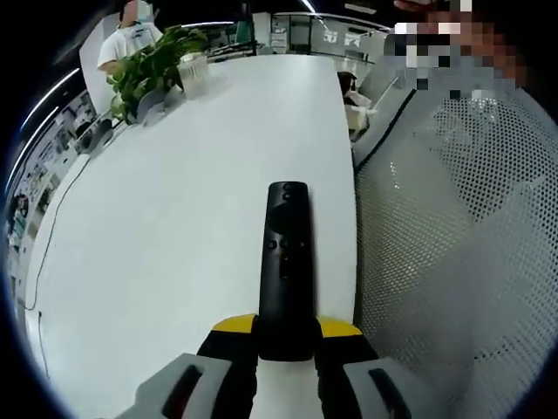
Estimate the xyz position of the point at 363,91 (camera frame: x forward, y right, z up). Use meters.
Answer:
(0.772, 0.422, 0.740)

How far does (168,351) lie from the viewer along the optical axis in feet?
0.34

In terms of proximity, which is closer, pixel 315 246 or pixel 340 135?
pixel 315 246

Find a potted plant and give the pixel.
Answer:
(149, 65)

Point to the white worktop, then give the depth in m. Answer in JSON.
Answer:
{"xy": [174, 201], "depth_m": 0.186}

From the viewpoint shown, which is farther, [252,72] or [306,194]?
[252,72]

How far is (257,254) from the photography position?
15.2 cm

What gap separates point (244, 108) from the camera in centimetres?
30.4

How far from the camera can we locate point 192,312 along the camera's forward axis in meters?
0.12

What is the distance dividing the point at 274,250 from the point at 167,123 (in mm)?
407

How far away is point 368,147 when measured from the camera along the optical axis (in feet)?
0.64

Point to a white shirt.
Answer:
(123, 44)

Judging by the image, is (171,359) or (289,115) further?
(289,115)

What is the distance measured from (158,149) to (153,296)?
10.14 inches

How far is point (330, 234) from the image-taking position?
159 mm

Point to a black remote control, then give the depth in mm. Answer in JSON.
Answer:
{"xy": [286, 263], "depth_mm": 119}

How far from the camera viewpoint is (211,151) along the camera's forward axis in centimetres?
23.1

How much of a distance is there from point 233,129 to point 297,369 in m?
0.32

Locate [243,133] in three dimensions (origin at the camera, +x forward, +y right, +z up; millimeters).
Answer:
(250, -67, 135)

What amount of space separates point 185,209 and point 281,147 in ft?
0.47

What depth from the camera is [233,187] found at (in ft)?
0.63
